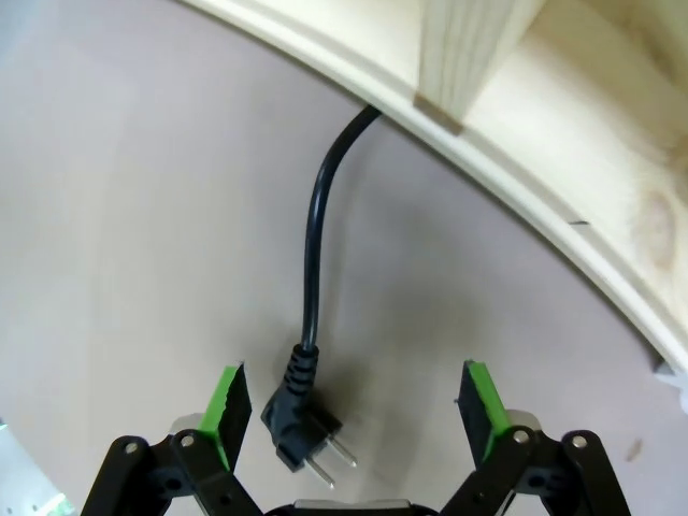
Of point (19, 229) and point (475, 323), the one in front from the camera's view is point (475, 323).
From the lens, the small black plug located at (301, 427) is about one hundred seventy-seven millimetres away.
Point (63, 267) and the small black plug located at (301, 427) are two hundred millimetres apart.
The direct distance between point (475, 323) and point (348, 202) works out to eighty-nine millimetres.
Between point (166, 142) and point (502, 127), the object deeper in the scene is point (166, 142).
